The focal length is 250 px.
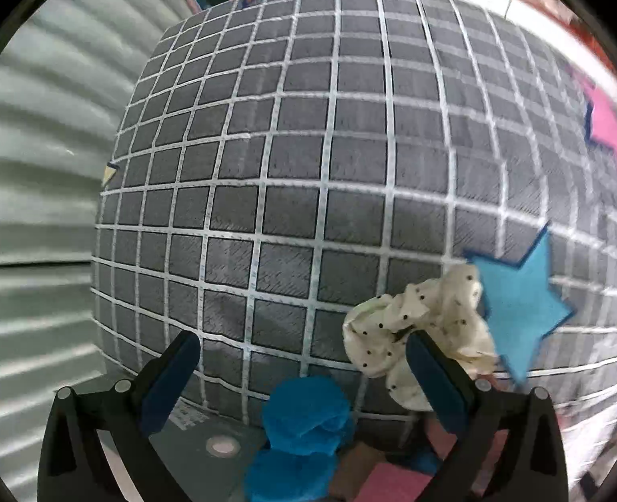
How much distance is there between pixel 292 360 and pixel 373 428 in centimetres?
10.6

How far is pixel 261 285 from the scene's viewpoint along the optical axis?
0.655ft

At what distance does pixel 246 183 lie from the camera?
217 mm

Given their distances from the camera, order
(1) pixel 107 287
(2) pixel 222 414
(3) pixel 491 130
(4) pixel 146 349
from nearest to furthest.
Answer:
(3) pixel 491 130
(2) pixel 222 414
(4) pixel 146 349
(1) pixel 107 287

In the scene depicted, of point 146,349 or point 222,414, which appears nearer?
point 222,414

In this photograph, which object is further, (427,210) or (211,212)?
(211,212)

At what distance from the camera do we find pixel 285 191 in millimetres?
205

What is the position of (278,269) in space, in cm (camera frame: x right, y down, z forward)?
(-2.4, 1.5, 19.8)

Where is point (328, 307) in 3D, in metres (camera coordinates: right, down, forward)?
(0.015, 0.042, 0.183)

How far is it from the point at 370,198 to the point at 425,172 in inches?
2.08

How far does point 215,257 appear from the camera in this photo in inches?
8.48

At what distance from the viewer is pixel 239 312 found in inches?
7.95

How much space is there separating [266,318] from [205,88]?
29.5cm

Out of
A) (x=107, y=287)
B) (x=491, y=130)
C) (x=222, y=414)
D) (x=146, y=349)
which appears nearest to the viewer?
(x=491, y=130)

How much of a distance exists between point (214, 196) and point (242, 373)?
169 mm

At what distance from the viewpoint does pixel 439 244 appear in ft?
0.550

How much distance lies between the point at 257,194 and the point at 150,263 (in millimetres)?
151

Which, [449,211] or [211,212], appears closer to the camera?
[449,211]

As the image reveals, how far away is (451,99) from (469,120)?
2.8cm

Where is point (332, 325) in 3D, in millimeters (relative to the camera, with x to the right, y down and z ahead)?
(18, 57, 181)

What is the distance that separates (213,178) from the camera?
0.228m

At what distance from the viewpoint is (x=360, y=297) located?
7.02 inches

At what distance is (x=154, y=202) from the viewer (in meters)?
0.250
